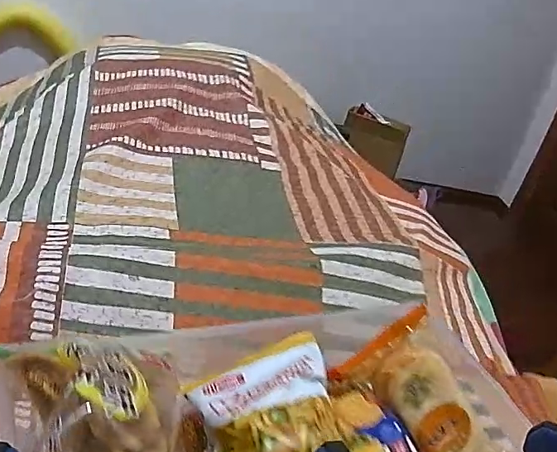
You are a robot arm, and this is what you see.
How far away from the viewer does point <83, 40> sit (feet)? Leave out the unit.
4.4
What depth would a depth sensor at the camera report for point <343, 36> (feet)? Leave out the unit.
5.4
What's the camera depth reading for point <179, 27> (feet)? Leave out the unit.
4.7
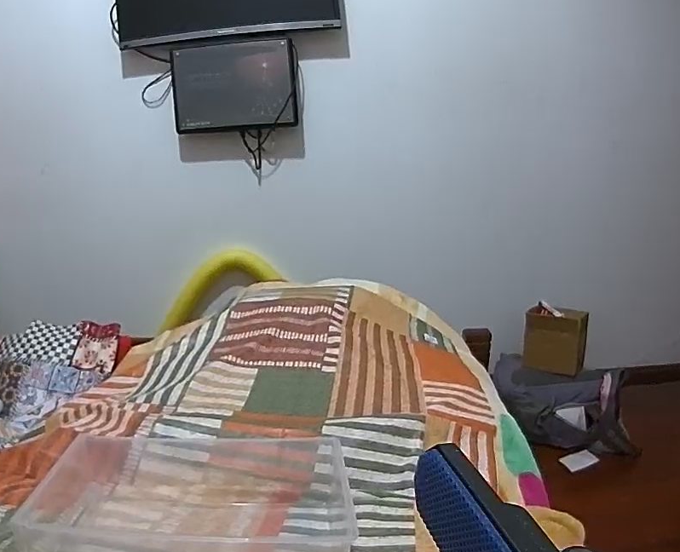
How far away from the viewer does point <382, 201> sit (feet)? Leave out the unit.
5.8
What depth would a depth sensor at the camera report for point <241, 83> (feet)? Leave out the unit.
5.1
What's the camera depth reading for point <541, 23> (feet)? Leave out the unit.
5.3
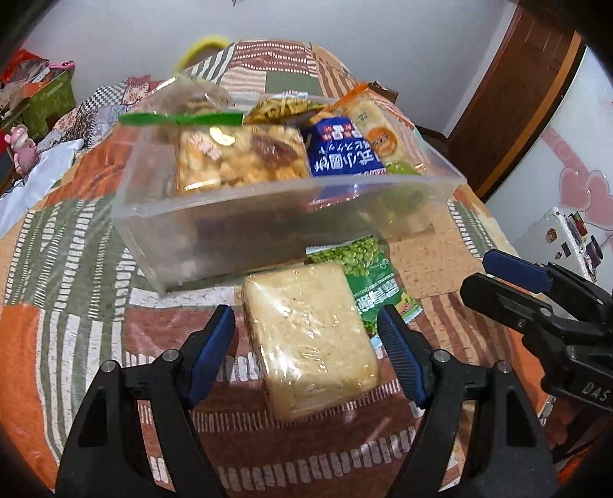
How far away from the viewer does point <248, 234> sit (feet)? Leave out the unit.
0.4
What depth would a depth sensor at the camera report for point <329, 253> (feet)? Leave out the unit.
0.5
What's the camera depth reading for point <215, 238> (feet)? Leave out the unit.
0.4
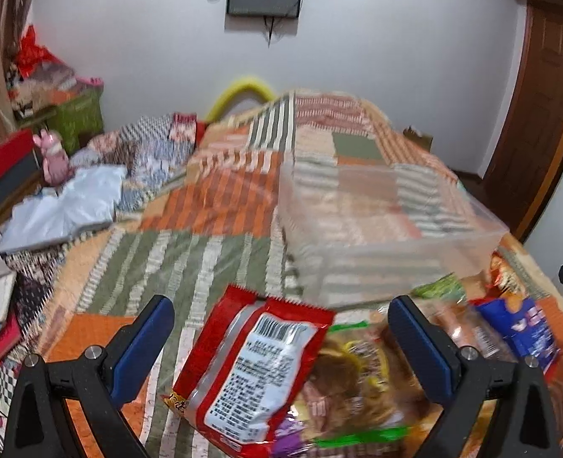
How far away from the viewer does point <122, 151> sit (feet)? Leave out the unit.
2.6
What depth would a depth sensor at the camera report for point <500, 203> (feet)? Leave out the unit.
5.3
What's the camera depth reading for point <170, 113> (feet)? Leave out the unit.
4.7
